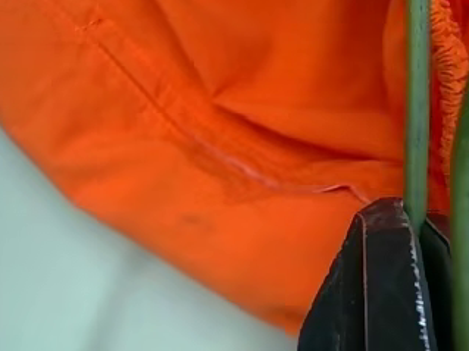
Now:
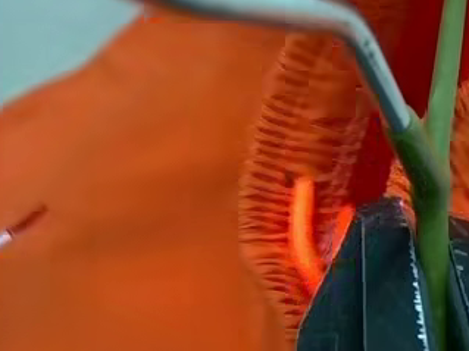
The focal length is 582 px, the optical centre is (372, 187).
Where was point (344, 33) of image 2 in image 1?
moved
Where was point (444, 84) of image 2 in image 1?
moved
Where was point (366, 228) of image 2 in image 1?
on the gripper
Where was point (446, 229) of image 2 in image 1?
on the gripper
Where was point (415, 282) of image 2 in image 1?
on the gripper
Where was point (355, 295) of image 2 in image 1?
on the gripper
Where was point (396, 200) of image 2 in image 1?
on the gripper
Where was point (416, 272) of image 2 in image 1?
on the gripper
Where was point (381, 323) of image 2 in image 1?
on the gripper
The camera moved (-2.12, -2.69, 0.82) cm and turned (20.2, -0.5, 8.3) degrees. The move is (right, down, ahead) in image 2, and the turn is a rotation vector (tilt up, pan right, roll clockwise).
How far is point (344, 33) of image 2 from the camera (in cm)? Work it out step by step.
In image 1: it moved, so can't triangulate
Depth ≈ 6.6 cm
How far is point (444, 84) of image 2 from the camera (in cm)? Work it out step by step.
In image 1: it moved, so can't triangulate
Depth ≈ 9.1 cm
